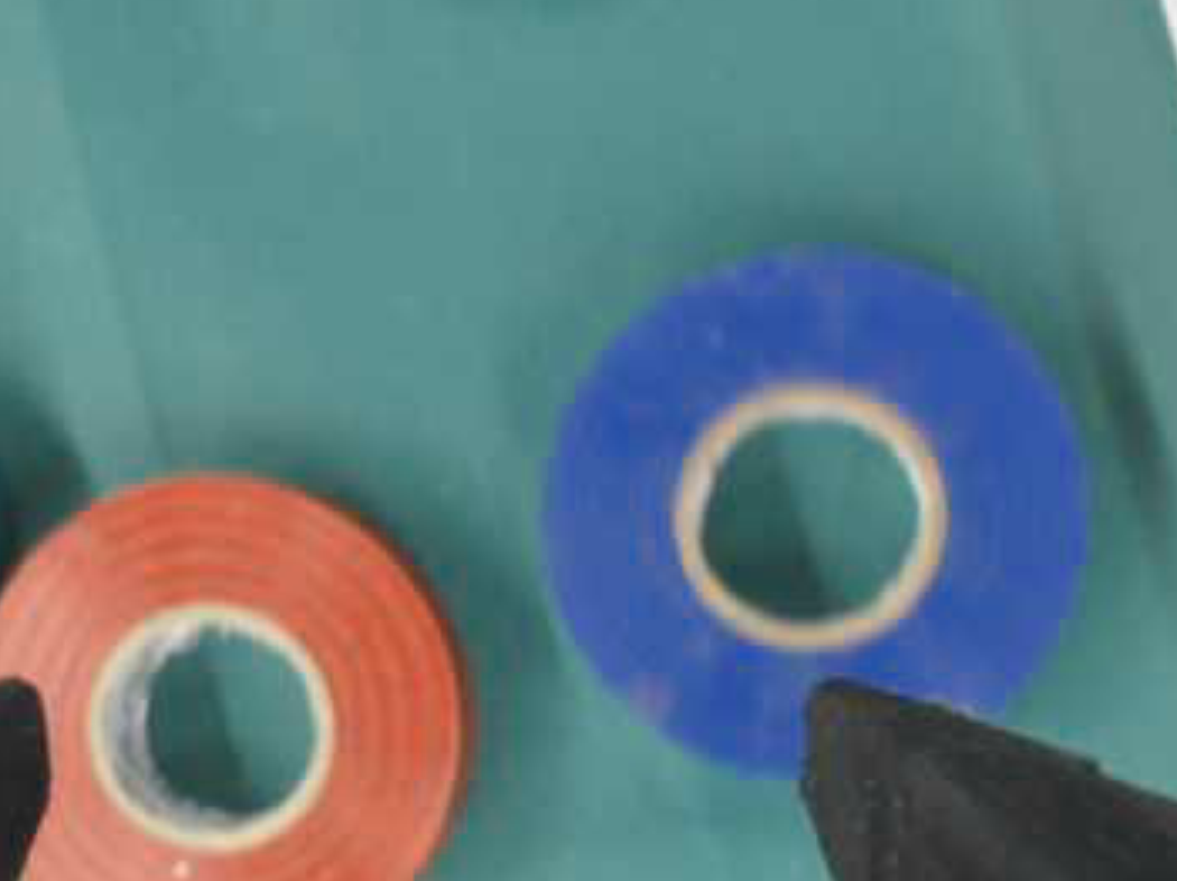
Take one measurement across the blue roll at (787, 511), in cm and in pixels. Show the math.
Actual size ≈ 7.3 cm
Edge pixels: (556, 584), (1070, 424)
Size in the image = √((1070 − 556)² + (584 − 424)²) = 538 px
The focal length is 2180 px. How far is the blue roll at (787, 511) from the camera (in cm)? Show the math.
Depth = focal length × actual size ÷ size in the image = 2180 × 7.3 ÷ 538 = 29.6 cm
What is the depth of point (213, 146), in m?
0.33
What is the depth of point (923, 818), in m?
0.12
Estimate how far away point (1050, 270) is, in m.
0.31
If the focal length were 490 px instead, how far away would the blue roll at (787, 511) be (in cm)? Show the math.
Depth = focal length × actual size ÷ size in the image = 490 × 7.3 ÷ 538 = 6.6 cm
